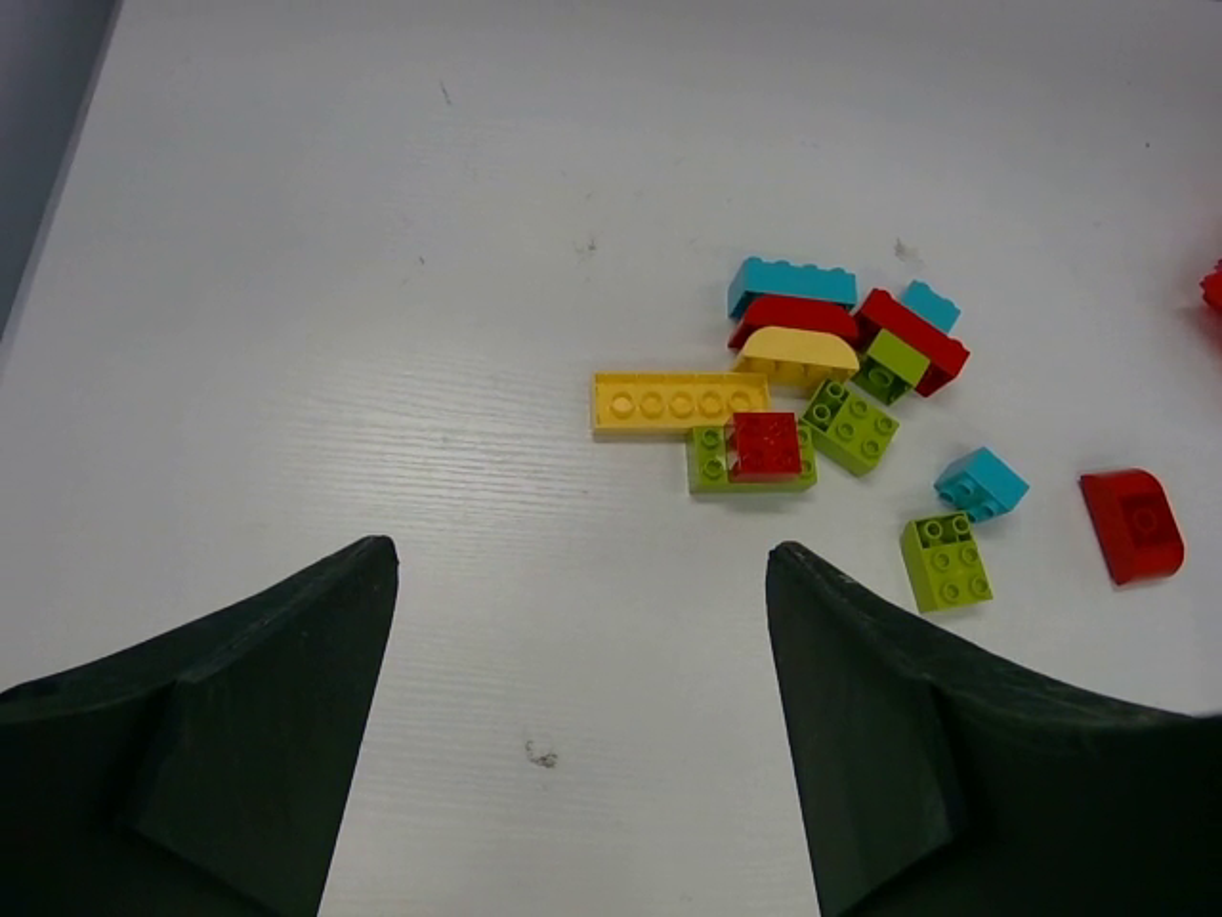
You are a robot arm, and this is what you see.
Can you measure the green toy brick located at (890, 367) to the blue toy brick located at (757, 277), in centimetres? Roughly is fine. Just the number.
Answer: 8
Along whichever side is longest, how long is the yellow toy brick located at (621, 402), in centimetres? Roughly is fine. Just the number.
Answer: 10
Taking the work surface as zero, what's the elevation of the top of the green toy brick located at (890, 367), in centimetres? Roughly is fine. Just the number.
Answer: 3
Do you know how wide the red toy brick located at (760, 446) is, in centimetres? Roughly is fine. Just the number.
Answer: 3
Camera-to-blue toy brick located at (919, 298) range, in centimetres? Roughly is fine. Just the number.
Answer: 40
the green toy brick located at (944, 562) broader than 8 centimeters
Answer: no
